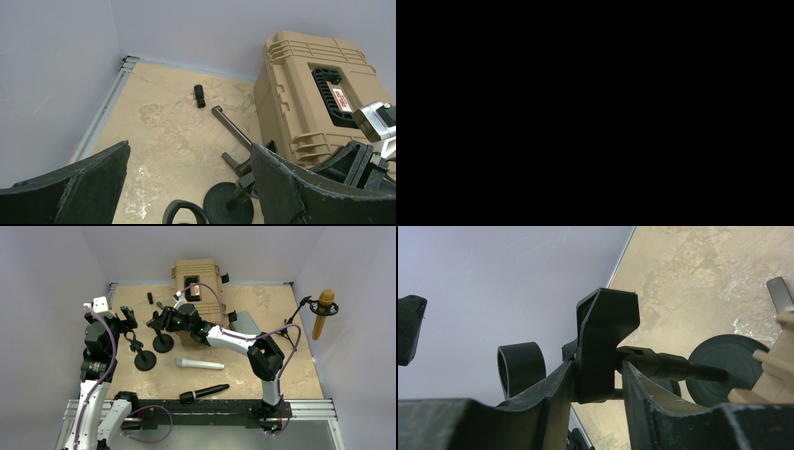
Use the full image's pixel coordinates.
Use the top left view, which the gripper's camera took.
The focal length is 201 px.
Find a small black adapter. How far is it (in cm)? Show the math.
Location: (200, 96)
Endpoints: (197, 84), (201, 108)
Apparent size = sqrt((201 - 197)**2 + (108 - 84)**2) = 24 px
Actual size ~ 7.6 cm
Distance from the camera = focal length * actual size / apparent size = 201 * 7.6 / 24 = 63.6 cm
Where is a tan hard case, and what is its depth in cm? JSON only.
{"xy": [322, 102], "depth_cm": 35.9}
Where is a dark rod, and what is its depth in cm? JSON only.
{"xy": [231, 126], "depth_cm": 54.5}
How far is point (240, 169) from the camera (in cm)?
46.8
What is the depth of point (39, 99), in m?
0.38
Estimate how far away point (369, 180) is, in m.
0.19
